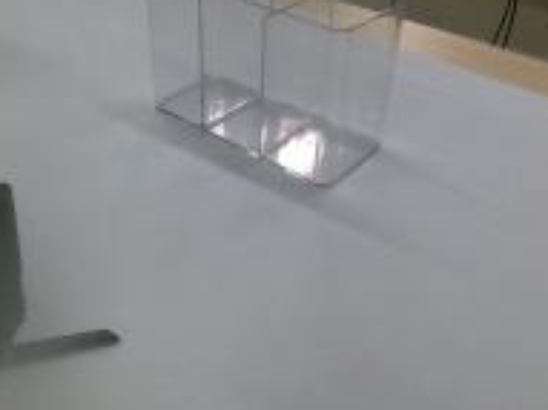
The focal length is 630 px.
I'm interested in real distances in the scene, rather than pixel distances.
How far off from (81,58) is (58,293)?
220 mm

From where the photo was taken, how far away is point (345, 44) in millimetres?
264

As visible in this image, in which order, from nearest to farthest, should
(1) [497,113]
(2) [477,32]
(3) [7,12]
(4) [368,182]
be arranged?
1. (4) [368,182]
2. (1) [497,113]
3. (3) [7,12]
4. (2) [477,32]

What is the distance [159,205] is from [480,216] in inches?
6.06

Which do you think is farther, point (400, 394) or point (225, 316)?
point (225, 316)

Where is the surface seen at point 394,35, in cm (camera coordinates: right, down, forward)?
(5.8, -8.2, 29.6)

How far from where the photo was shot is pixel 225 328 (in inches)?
9.45

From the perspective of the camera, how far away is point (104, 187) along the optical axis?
0.31m

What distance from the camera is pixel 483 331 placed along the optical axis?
0.25m

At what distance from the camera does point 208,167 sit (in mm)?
323

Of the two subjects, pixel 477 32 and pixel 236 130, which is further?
pixel 477 32

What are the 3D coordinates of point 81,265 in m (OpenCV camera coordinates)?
(-0.081, 0.025, 0.262)

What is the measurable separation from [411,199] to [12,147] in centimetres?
21.0

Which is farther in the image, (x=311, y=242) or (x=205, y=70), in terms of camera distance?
(x=205, y=70)

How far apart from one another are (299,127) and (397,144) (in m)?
0.07

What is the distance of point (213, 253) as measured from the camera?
27.3cm

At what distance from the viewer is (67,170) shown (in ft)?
1.04

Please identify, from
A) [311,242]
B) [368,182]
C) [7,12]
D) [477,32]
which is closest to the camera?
[311,242]

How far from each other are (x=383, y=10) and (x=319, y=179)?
0.09m

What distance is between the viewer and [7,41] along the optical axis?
0.43 metres

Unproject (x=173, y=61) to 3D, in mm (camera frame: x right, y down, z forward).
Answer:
(-55, -79, 337)

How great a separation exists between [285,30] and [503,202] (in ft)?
0.45

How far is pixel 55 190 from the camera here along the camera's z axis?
302mm
